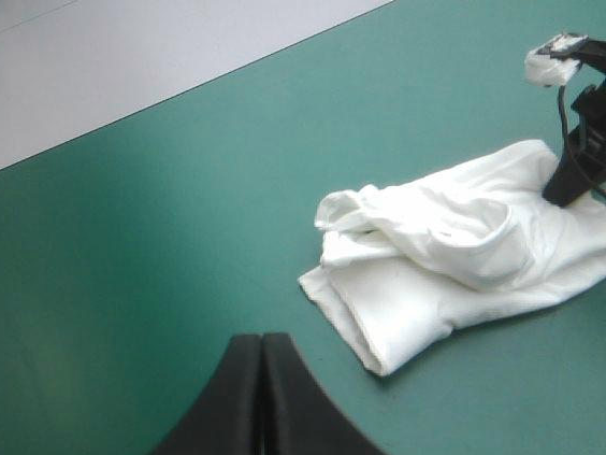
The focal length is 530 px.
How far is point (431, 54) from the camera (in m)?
0.646
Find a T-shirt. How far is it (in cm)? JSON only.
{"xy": [456, 253], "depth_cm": 46.0}
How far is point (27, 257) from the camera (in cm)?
59.1
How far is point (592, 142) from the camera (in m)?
0.438
